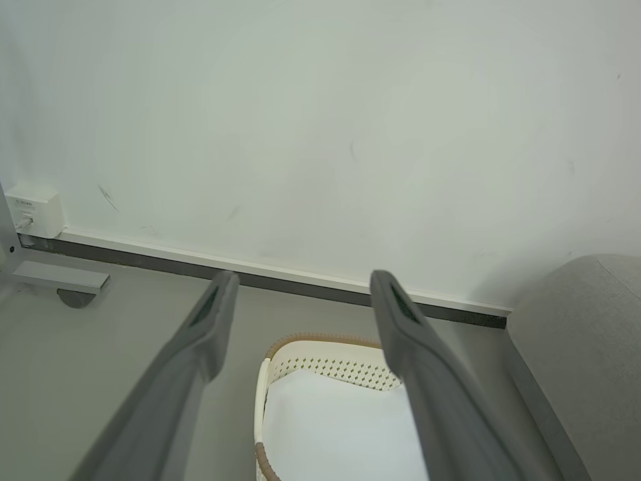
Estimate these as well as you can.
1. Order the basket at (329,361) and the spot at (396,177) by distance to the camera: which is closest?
the basket at (329,361)
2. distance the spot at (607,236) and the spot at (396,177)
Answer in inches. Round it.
20 in
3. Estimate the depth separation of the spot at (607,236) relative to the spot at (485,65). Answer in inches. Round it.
8 in
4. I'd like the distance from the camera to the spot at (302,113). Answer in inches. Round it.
23 in
